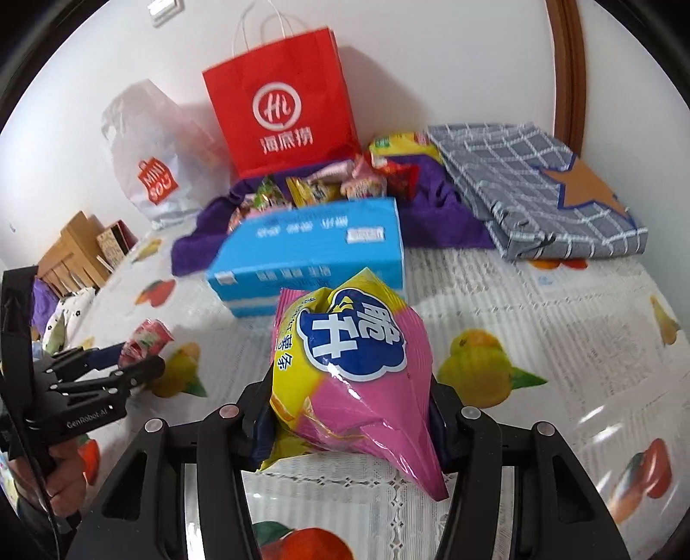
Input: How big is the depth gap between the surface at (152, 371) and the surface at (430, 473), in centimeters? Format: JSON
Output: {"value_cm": 10.2}
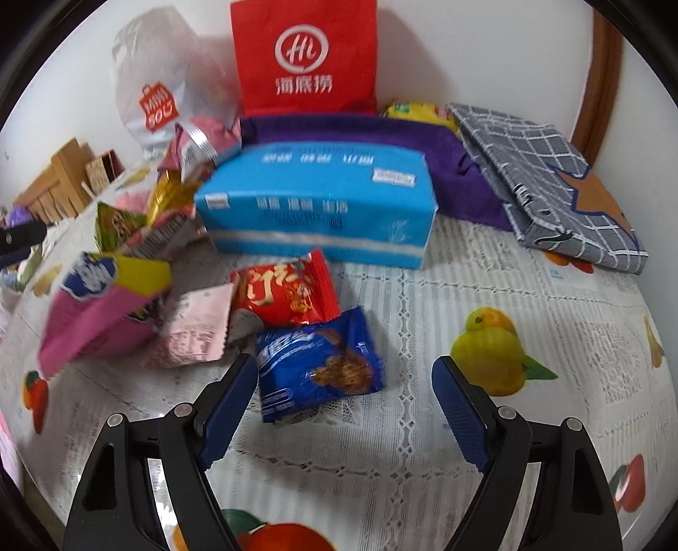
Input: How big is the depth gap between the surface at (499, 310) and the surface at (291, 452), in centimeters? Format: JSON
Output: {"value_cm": 5.4}
